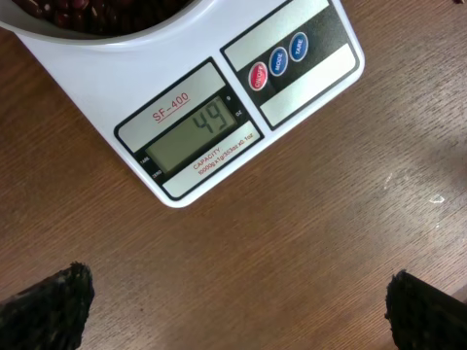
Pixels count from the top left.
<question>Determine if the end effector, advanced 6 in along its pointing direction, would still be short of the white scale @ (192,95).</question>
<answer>nope</answer>
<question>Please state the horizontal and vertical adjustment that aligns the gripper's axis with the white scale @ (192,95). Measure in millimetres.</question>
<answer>left by 29 mm; up by 35 mm</answer>
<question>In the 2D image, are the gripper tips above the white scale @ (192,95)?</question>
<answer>nope</answer>
